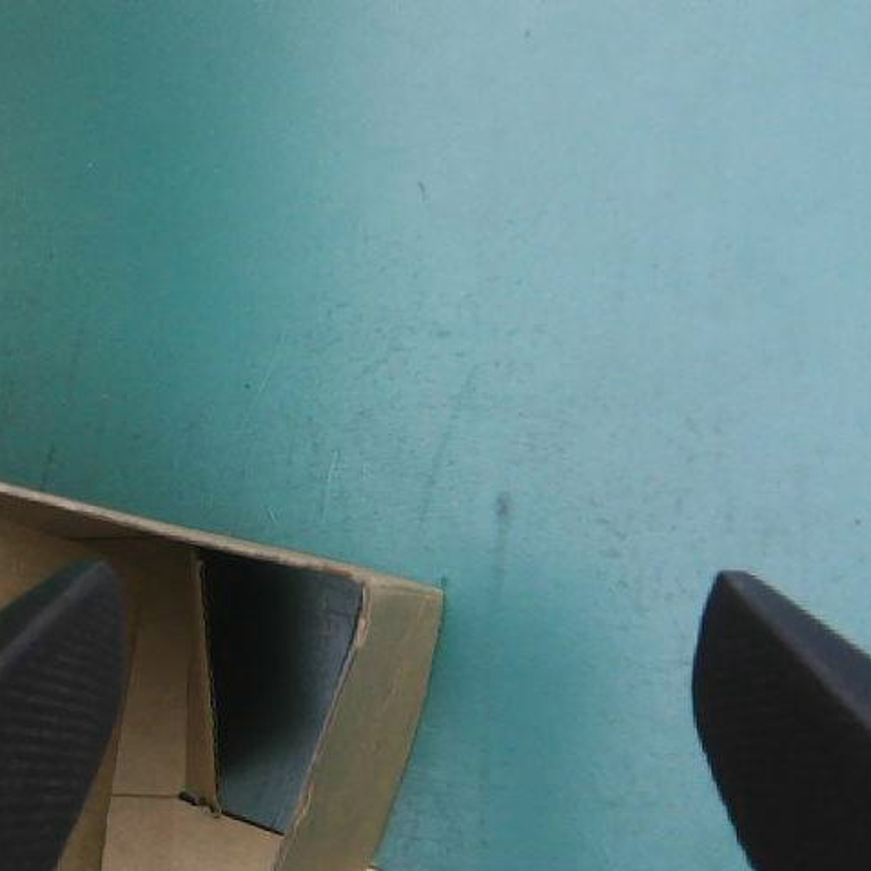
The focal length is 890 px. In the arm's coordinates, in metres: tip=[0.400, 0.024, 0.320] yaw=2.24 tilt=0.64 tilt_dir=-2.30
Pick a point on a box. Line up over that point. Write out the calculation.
Box: pixel (280, 666)
Going straight down, the gripper lands at: (474, 636)
Error right in the image ≈ -0.076 m
Error up in the image ≈ -0.012 m
Image right, in the arm's axes = (cos(yaw), sin(yaw)) = (cos(2.24), sin(2.24)) = (-0.620, 0.784)
Image up, in the arm's axes = (-sin(yaw), cos(yaw)) = (-0.784, -0.620)
Move = error right × image right + error up × image up = -0.076 × (-0.620, 0.784) + (-0.012) × (-0.784, -0.620) = (0.057, -0.052) m
Goal = tip + move = (0.400, 0.024) + (0.057, -0.052) = (0.457, -0.028) m
Length of the move = √(0.057² + (-0.052)²) = 0.077 m
Lined up to begin with (within 0.02 m)? 0.077 ≥ 0.02, so no
